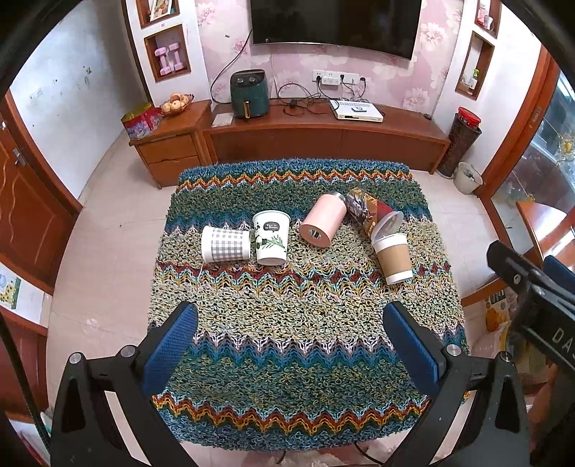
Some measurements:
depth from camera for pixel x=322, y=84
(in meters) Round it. 1.3
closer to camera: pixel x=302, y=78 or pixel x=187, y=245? pixel x=187, y=245
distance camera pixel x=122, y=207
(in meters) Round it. 1.4
